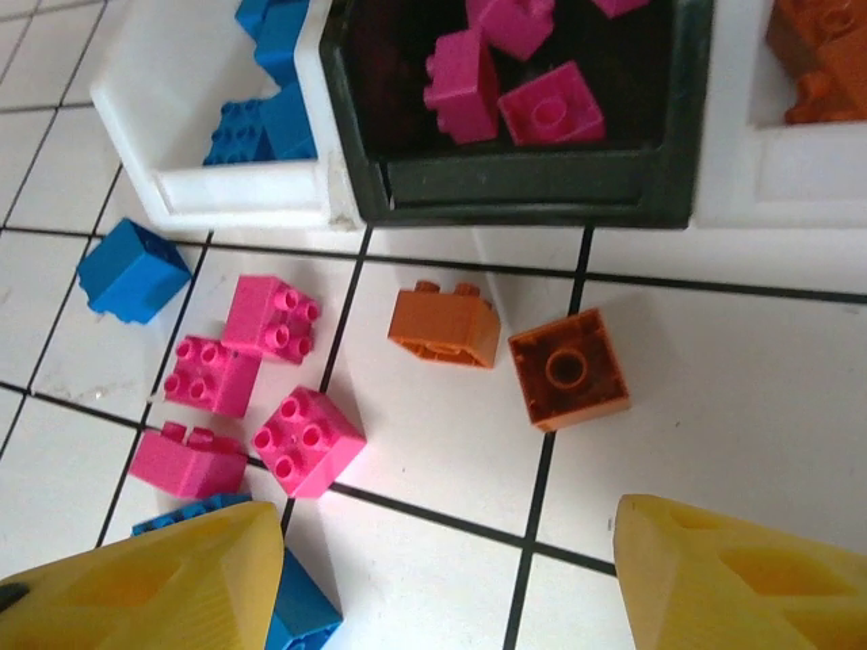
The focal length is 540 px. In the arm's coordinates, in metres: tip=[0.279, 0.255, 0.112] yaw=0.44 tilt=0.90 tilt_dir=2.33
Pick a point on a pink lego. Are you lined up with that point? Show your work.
Pink lego: at (308, 440)
Where the gripper would land if lowered vertically: (555, 534)
Offset right in the image ≈ -0.085 m
Offset up in the image ≈ 0.035 m
Image right, in the arm's axes = (cos(yaw), sin(yaw)) = (cos(0.44), sin(0.44)) = (0.905, 0.426)
Image up, in the arm's axes = (-sin(yaw), cos(yaw)) = (-0.426, 0.905)
Move = offset right × image right + offset up × image up = -0.085 × (0.905, 0.426) + 0.035 × (-0.426, 0.905) = (-0.092, -0.005) m
Target = tip + move = (0.279, 0.255) + (-0.092, -0.005) = (0.187, 0.250) m
Distance to move = √((-0.092)² + (-0.005)²) = 0.092 m
Lined up (within 0.02 m)? 0.092 ≥ 0.02, so no
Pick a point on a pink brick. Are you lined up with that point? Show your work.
Pink brick: at (212, 378)
Where the gripper would land if lowered vertically: (555, 534)
Offset right in the image ≈ -0.138 m
Offset up in the image ≈ 0.066 m
Image right, in the arm's axes = (cos(yaw), sin(yaw)) = (cos(0.44), sin(0.44)) = (0.905, 0.426)
Image up, in the arm's axes = (-sin(yaw), cos(yaw)) = (-0.426, 0.905)
Move = offset right × image right + offset up × image up = -0.138 × (0.905, 0.426) + 0.066 × (-0.426, 0.905) = (-0.153, 0.001) m
Target = tip + move = (0.279, 0.255) + (-0.153, 0.001) = (0.126, 0.256) m
Distance to move = √((-0.153)² + 0.001²) = 0.153 m
Lined up (within 0.02 m)? 0.153 ≥ 0.02, so no
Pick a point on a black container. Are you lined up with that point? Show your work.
Black container: at (642, 60)
Where the gripper would land if lowered vertically: (555, 534)
Offset right in the image ≈ 0.056 m
Offset up in the image ≈ 0.180 m
Image right, in the arm's axes = (cos(yaw), sin(yaw)) = (cos(0.44), sin(0.44)) = (0.905, 0.426)
Image up, in the arm's axes = (-sin(yaw), cos(yaw)) = (-0.426, 0.905)
Move = offset right × image right + offset up × image up = 0.056 × (0.905, 0.426) + 0.180 × (-0.426, 0.905) = (-0.026, 0.187) m
Target = tip + move = (0.279, 0.255) + (-0.026, 0.187) = (0.253, 0.442) m
Distance to move = √((-0.026)² + 0.187²) = 0.189 m
Lined up (within 0.02 m)? 0.189 ≥ 0.02, so no
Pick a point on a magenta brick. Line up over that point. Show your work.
Magenta brick: at (272, 317)
Where the gripper would land if lowered vertically: (555, 534)
Offset right in the image ≈ -0.102 m
Offset up in the image ≈ 0.086 m
Image right, in the arm's axes = (cos(yaw), sin(yaw)) = (cos(0.44), sin(0.44)) = (0.905, 0.426)
Image up, in the arm's axes = (-sin(yaw), cos(yaw)) = (-0.426, 0.905)
Move = offset right × image right + offset up × image up = -0.102 × (0.905, 0.426) + 0.086 × (-0.426, 0.905) = (-0.129, 0.034) m
Target = tip + move = (0.279, 0.255) + (-0.129, 0.034) = (0.150, 0.289) m
Distance to move = √((-0.129)² + 0.034²) = 0.133 m
Already lined up (within 0.02 m)? 0.133 ≥ 0.02, so no
